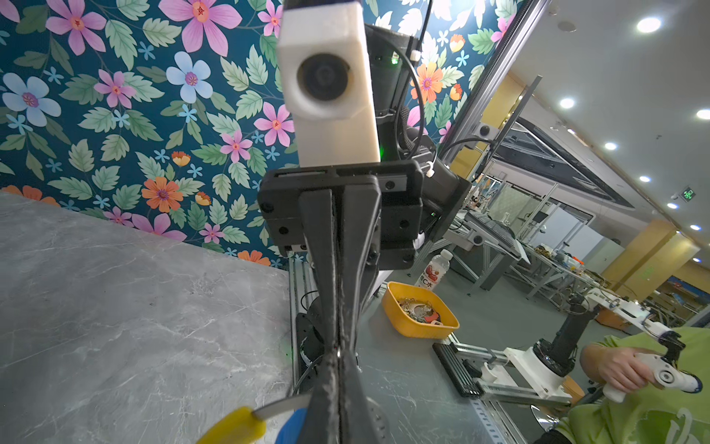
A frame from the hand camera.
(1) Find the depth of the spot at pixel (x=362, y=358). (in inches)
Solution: 22.3
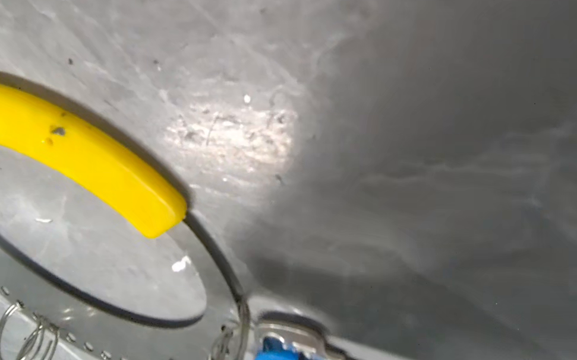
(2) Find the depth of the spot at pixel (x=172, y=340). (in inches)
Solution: 5.2
